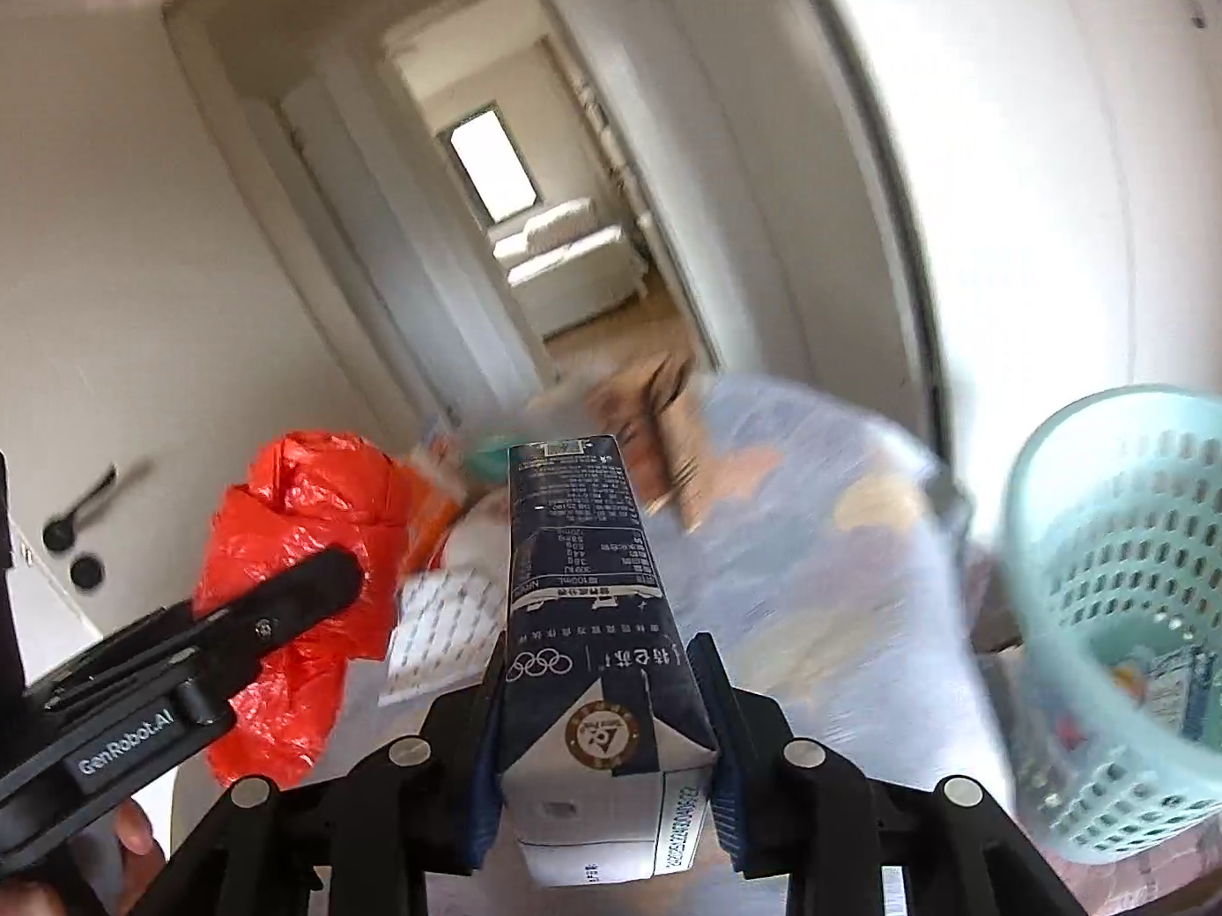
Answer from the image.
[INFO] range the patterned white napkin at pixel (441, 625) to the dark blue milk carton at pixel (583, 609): 205 millimetres
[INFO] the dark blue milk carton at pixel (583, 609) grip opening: 35 millimetres
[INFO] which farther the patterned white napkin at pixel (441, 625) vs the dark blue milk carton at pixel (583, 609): The patterned white napkin
